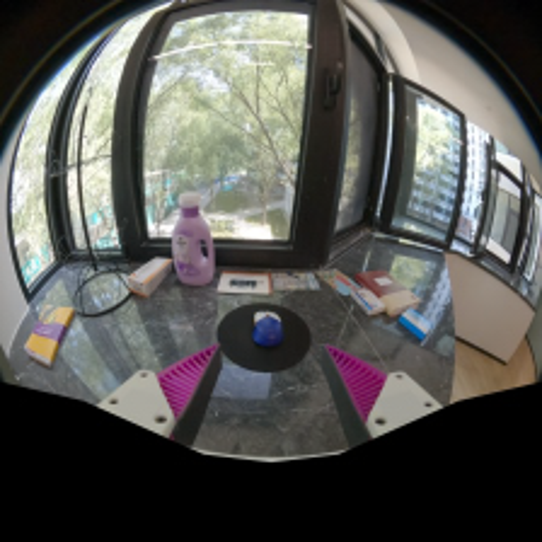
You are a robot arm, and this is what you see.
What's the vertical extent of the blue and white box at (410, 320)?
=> 1.0 in.
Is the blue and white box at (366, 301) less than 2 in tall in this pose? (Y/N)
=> Y.
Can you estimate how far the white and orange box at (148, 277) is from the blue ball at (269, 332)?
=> 15.2 in.
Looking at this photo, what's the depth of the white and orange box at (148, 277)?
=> 21.4 in.
